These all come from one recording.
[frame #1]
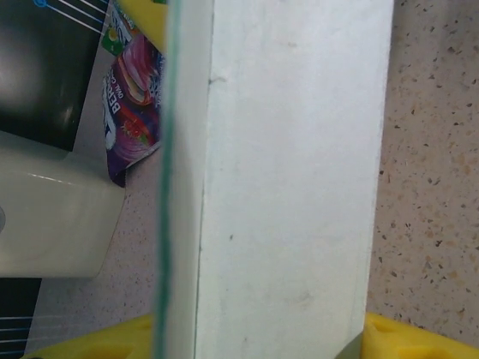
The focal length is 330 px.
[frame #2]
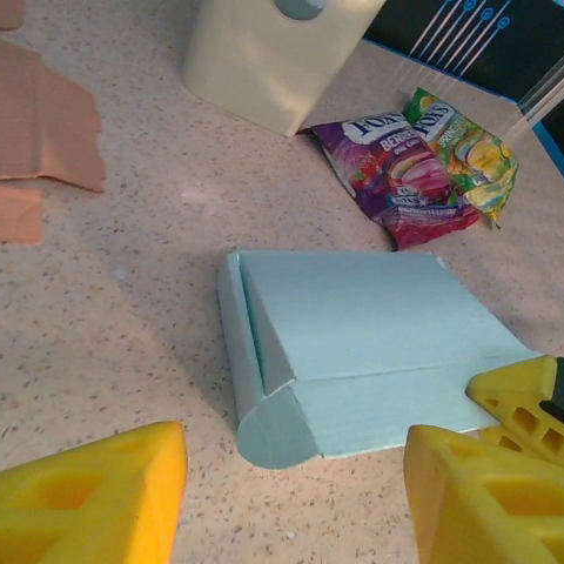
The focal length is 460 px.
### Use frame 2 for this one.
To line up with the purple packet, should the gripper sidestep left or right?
Right.

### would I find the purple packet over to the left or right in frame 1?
Left.

